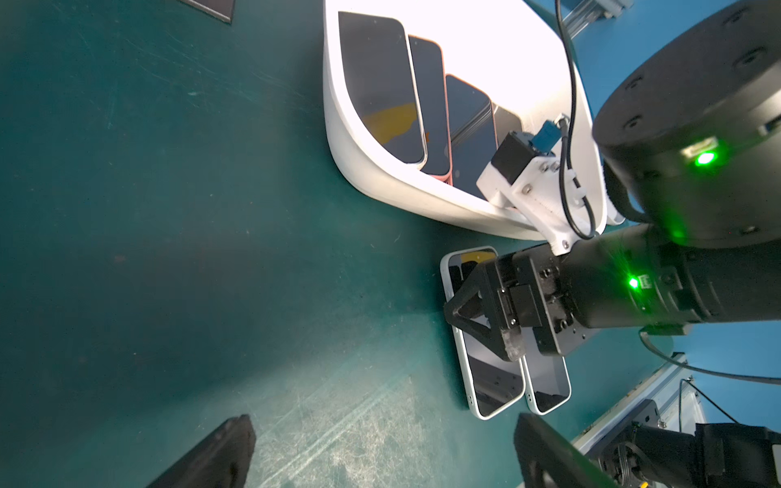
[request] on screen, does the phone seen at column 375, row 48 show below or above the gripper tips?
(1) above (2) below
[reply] 1
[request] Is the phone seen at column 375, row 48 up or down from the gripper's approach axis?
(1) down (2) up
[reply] 2
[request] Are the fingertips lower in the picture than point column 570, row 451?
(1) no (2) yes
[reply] 1
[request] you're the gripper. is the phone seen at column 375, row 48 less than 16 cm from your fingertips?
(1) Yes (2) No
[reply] 2
